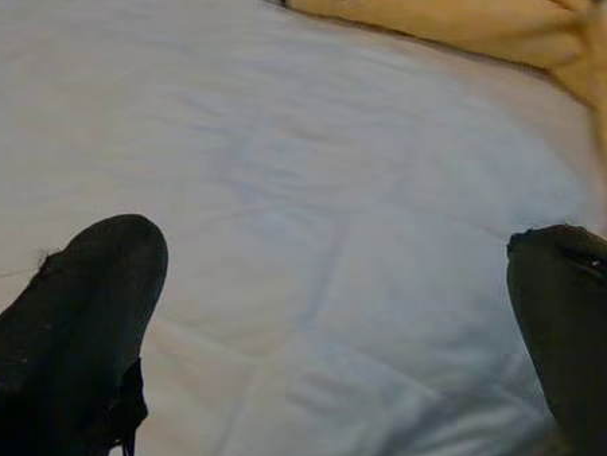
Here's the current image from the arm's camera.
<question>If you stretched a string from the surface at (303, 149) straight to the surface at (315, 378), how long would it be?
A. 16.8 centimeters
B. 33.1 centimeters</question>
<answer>A.</answer>
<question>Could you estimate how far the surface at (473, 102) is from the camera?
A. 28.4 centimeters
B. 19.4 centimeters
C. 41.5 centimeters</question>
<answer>C.</answer>
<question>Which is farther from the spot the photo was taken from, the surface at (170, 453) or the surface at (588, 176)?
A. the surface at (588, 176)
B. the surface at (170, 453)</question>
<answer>A.</answer>
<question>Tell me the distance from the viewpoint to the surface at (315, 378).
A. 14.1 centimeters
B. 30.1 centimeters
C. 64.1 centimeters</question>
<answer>B.</answer>
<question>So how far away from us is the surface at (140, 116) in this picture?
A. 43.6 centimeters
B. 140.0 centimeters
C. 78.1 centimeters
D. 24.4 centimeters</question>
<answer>A.</answer>
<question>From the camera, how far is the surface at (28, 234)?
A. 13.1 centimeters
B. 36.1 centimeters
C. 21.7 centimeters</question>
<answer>B.</answer>
